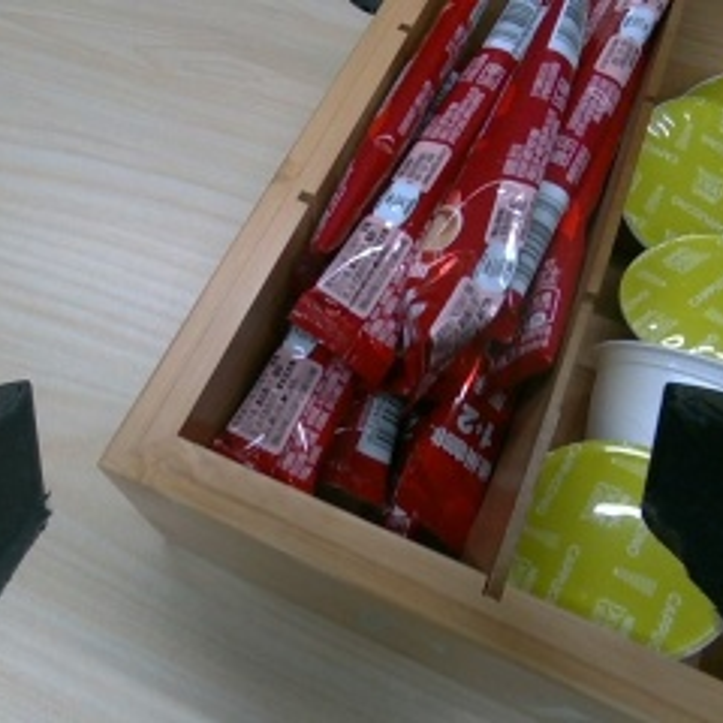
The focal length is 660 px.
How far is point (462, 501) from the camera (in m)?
0.16
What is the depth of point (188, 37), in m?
0.30
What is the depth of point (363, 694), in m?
0.18
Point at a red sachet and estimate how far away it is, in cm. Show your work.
Location: (278, 432)
Endpoints: (254, 389), (335, 429)
Size in pixels = √((335 - 254)² + (429 - 389)²) = 90 px
Real size ≈ 2.2 cm
Distance from the camera = focal length × real size / size in pixels = 660 × 2.2 / 90 = 16.1 cm
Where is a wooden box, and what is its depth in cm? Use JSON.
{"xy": [429, 604], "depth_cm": 12.0}
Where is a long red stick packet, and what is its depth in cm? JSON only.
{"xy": [465, 254], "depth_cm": 15.3}
